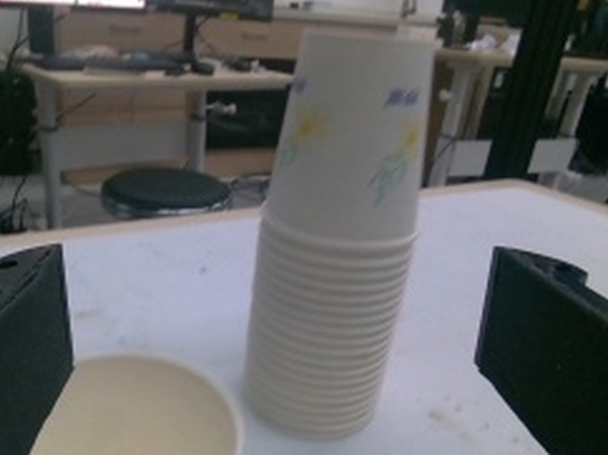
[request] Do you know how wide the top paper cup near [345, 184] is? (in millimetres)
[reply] 56
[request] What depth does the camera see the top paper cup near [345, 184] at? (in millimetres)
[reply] 216
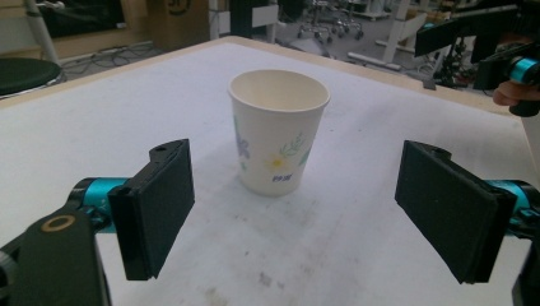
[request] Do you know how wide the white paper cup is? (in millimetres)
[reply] 56
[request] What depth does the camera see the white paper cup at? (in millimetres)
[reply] 226
